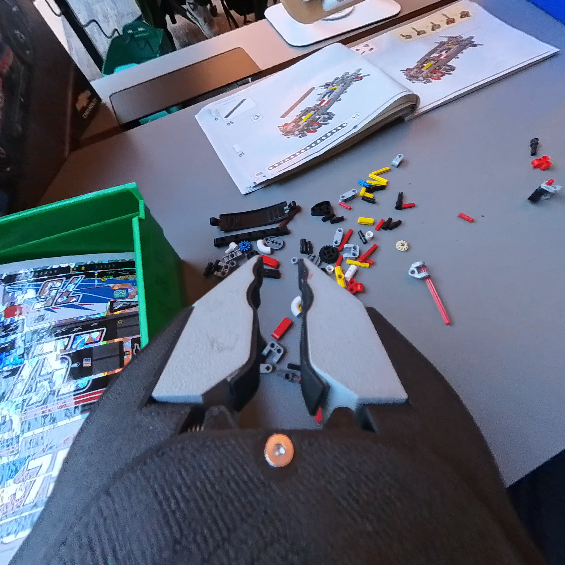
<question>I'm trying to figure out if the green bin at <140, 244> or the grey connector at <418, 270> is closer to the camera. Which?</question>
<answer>The green bin.</answer>
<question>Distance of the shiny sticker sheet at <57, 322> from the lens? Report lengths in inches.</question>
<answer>7.8 inches.</answer>
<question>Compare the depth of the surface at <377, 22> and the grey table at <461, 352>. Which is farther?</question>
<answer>The surface at <377, 22>.</answer>
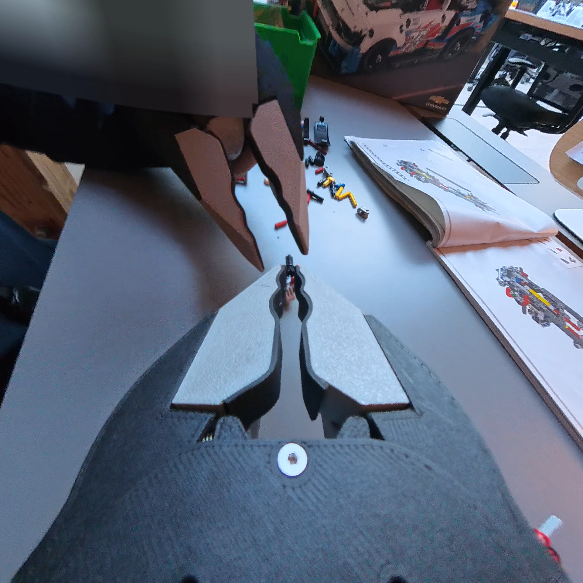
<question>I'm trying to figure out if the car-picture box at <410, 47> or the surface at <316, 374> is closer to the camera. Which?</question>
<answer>The surface at <316, 374>.</answer>
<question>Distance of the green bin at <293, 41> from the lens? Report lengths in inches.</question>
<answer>14.6 inches.</answer>
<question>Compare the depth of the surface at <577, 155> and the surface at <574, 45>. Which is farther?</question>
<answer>The surface at <574, 45>.</answer>
